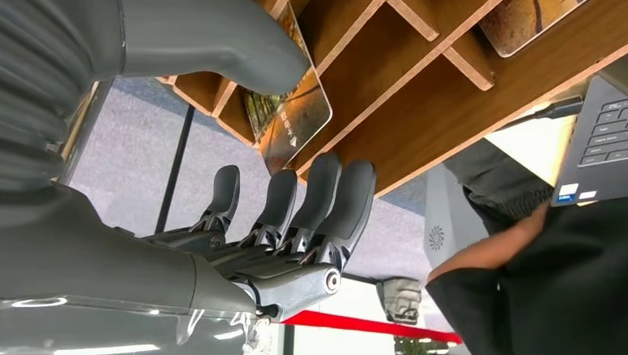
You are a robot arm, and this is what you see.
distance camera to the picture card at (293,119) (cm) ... 15
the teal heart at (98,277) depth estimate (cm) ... Not found.
